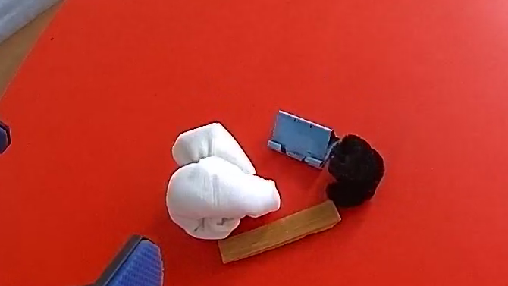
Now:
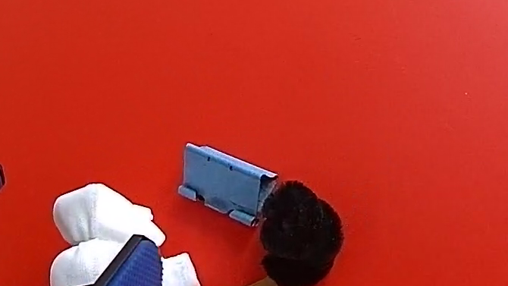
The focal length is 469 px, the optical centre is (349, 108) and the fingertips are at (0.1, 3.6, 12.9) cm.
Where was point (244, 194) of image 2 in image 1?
[316, 146]
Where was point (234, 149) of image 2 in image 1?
[311, 116]
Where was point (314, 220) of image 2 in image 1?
[366, 157]
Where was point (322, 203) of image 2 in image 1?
[372, 149]
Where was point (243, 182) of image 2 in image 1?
[316, 137]
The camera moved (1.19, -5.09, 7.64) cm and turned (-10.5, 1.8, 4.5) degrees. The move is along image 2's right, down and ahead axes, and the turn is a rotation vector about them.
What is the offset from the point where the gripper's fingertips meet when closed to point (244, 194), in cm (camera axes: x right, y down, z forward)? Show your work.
In image 1: (316, 146)
Lens distortion: small
Without the rotation = (316, 146) rotated by (10.5, -1.8, -4.5) degrees = (301, 63)
Parallax in y = 63 − 194 = -131 px
Pixels from centre = 63 − 108 = -45 px
Depth = (focal length × move down − pixels from centre × move ahead) / parallax = (469 × (-5.09) − (-45) × 7.64) / (-131) = (-2387.21 − (-343.8)) / (-131) = -2043.41 / (-131) = 15.6 cm
Right of the camera = (x − centre x) × depth / focal length = (244 − 349) × 15.6 / 469 = -3.5 cm
Down from the camera = (y − centre y) × depth / focal length = (194 − 108) × 15.6 / 469 = 2.9 cm
Offset = (right, down, depth) − fingertips = (-3.5, 2.9, 15.6) − (0.1, 3.6, 12.9) = (-3.6, -0.7, 2.7) cm
Between the fingers? no
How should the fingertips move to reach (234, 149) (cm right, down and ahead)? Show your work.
In image 1: (311, 116)
Lens distortion: small
Without the rotation = (311, 116) rotated by (10.5, -1.8, -4.5) degrees = (293, 33)
Parallax in y = 33 − 149 = -116 px
Pixels from centre = 33 − 108 = -75 px
Depth = (focal length × move down − pixels from centre × move ahead) / parallax = (469 × (-5.09) − (-75) × 7.64) / (-116) = (-2387.21 − (-573)) / (-116) = -1814.21 / (-116) = 15.6 cm
Right of the camera ≈ -4.0 cm
Down from the camera ≈ 1.4 cm
Offset = (right, down, depth) − fingertips = (-4.0, 1.4, 15.6) − (0.1, 3.6, 12.9) = (-4.1, -2.2, 2.7) cm
Between the fingers? no
